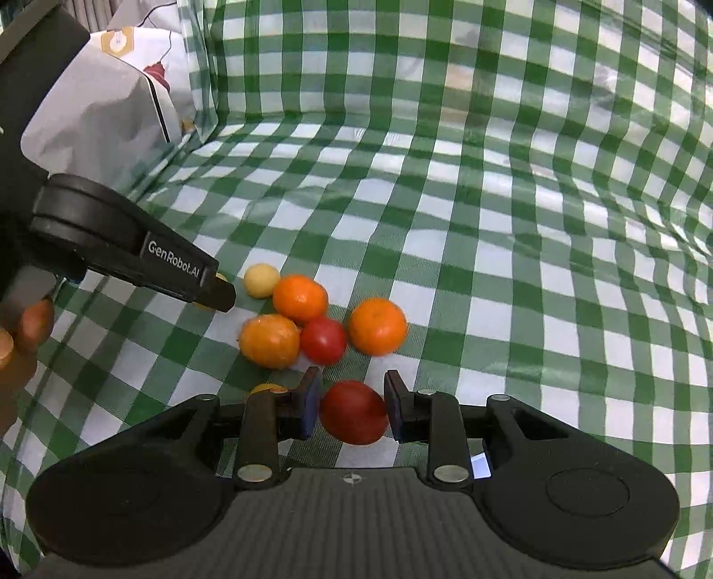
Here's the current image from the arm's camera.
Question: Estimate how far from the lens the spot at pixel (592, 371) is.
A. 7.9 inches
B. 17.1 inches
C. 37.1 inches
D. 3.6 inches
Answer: A. 7.9 inches

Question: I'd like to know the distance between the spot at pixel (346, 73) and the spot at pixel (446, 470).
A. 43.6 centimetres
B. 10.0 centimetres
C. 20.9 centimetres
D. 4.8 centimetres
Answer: A. 43.6 centimetres

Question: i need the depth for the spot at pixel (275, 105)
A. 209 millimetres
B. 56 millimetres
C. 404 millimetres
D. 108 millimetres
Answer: C. 404 millimetres

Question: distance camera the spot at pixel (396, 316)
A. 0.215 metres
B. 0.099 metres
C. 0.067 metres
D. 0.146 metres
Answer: A. 0.215 metres

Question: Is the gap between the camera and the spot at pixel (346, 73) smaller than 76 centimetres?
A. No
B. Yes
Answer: B. Yes

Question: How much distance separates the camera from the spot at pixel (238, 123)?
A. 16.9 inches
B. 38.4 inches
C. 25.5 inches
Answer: A. 16.9 inches

